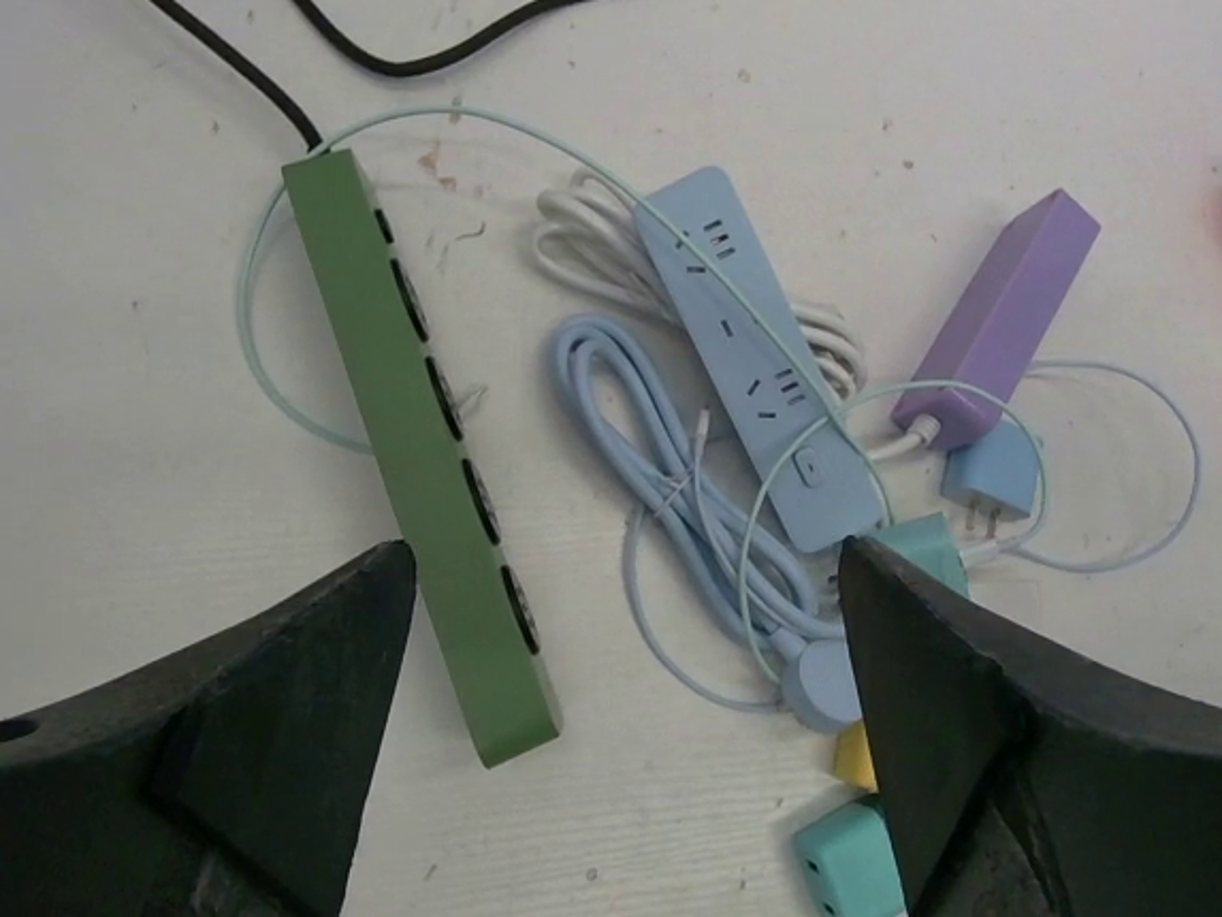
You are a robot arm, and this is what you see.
If the green socket strip at (474, 598) is towed to the left on screen, is it being pulled toward the plug at (990, 478)?
no
If you number the objects in this photo along a horizontal line so that the green socket strip at (474, 598) gets a smaller number than the plug at (990, 478), do you start counting from the left or right?
left
Trimming the image from the bottom edge upward, which of the green socket strip at (474, 598) or the purple power strip at (986, 346) stays visible longer?
the purple power strip
Reading the picture downward from its upper edge, which comes last, the purple power strip at (986, 346) or the green socket strip at (474, 598)?
the green socket strip
